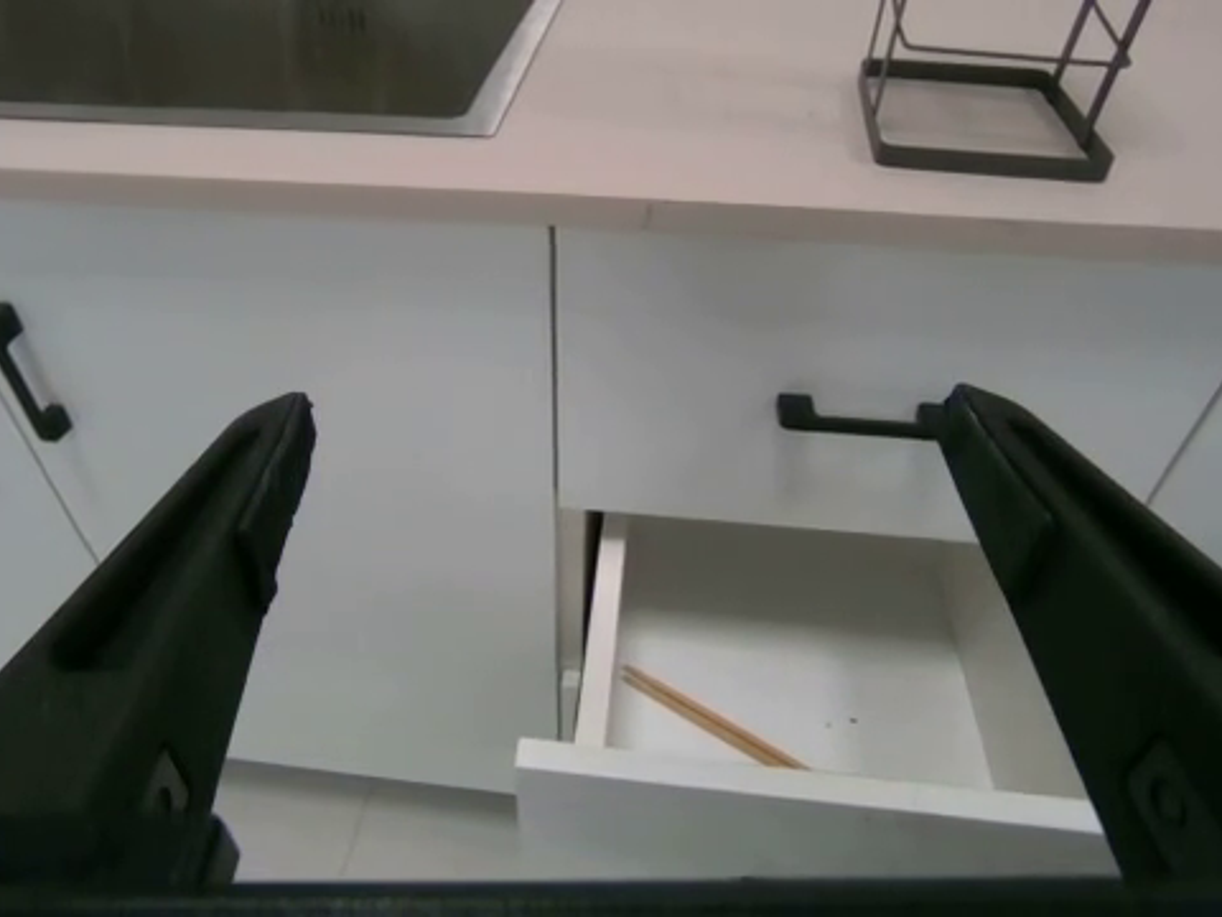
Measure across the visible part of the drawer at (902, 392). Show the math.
Physical size ≈ 36.2 cm
Endpoints: (558, 372), (1204, 410)
Size in the image = √((1204 − 558)² + (410 − 372)²) = 647 px
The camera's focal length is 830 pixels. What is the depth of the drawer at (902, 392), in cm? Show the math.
Depth = focal length × physical size / size in the image = 830 × 36.2 / 647 = 46.4 cm
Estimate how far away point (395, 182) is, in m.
0.405
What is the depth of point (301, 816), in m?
0.873
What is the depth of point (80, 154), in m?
0.431
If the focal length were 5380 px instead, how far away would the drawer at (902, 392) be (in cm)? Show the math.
Depth = focal length × physical size / size in the image = 5380 × 36.2 / 647 = 301.0 cm
